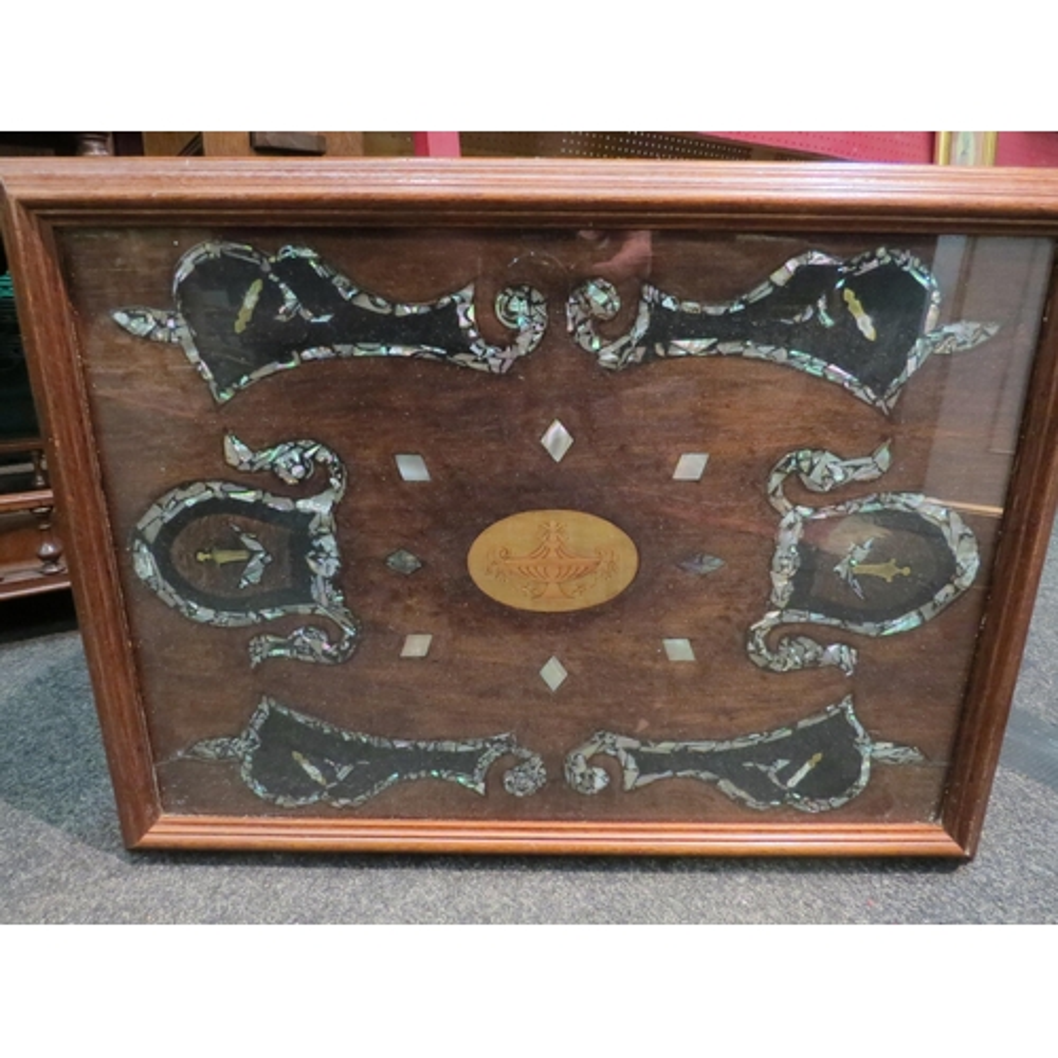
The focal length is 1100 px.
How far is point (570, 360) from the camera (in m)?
0.734
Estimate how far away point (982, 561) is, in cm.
77.9
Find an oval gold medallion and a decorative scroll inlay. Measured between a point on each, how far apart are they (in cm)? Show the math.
Oval gold medallion: at (553, 561), depth: about 77.9 cm
Decorative scroll inlay: at (316, 318), depth: about 72.6 cm
Offset in the image plane: about 22.7 cm
Depth offset = 77.9 - 72.6 = 5.3 cm
Straight-line distance = sqrt(offset in the image plane^2 + depth offset^2) = sqrt(22.7^2 + 5.3^2) = 23.3 cm
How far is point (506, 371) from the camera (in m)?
0.737
